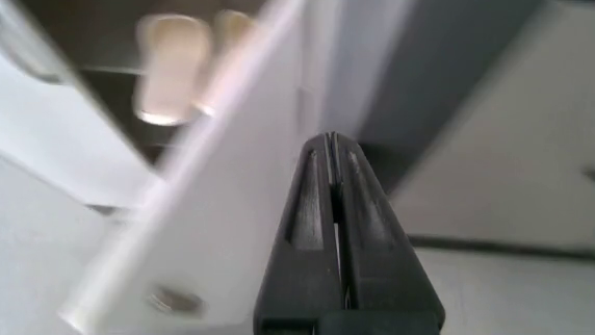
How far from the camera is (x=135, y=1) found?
493 millimetres

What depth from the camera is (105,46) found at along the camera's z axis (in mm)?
504

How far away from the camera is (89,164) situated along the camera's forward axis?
0.695 m

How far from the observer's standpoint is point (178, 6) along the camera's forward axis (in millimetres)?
496

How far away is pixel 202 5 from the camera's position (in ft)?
1.621

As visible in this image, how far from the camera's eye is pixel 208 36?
0.482 m

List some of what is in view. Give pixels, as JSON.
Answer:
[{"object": "door", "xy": [214, 195]}]

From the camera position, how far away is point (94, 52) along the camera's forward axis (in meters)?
0.500

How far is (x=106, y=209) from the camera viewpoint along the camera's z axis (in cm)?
95.7
